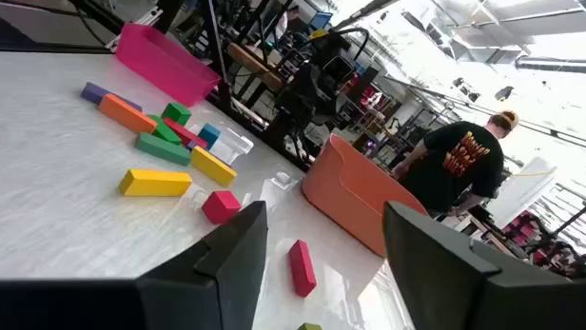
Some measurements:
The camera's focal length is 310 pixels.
Is the point at 512,207 further away from the camera than the point at 74,104? -> Yes
The point at 581,28 is how far from the camera? No need to be exact. Tell me briefly. -> The scene depth at the point at 581,28 is 3.3 meters.
How far is the point at 545,177 from where the picture was taken? No need to be exact. Tell me briefly. -> The point at 545,177 sits 3.7 meters from the camera.
